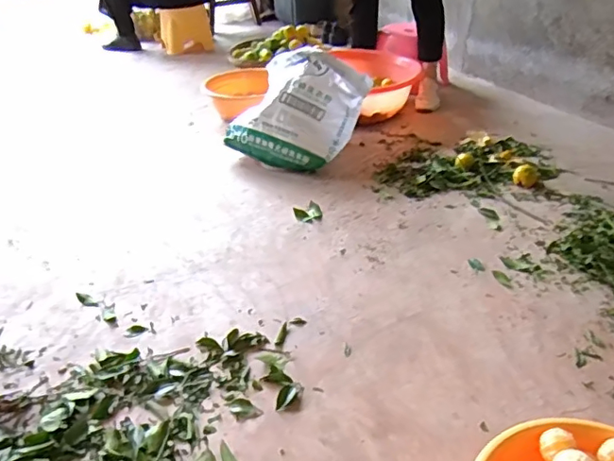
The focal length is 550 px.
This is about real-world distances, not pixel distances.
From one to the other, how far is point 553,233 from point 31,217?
138.2cm

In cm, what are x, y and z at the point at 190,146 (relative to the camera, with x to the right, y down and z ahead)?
(-39.8, -28.5, 188.0)

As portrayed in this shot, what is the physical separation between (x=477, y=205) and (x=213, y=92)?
1.075 metres

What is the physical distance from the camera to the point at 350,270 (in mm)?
1284

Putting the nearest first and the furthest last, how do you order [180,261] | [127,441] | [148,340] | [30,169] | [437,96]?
[127,441]
[148,340]
[180,261]
[30,169]
[437,96]

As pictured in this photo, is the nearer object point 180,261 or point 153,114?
point 180,261

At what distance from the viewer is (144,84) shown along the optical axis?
242.6cm

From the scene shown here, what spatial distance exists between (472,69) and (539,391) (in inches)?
68.17

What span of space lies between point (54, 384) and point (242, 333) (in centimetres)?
35.6

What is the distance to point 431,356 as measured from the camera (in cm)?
104.3

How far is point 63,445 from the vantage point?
0.895 m

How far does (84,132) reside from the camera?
2016 millimetres

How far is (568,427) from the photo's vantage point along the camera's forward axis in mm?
759

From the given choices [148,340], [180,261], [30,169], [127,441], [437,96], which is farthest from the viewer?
[437,96]

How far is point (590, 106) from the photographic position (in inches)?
75.17

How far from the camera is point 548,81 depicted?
79.51 inches

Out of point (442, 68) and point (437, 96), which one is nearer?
point (437, 96)

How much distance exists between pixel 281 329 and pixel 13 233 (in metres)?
0.821

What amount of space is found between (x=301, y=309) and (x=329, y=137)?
0.708m

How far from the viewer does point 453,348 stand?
3.484 feet

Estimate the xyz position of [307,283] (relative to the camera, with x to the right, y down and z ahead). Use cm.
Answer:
(0.1, 12.1, 124.9)

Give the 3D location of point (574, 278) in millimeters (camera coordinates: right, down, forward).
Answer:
(598, 107, 1232)

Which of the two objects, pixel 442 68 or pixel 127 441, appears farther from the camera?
pixel 442 68
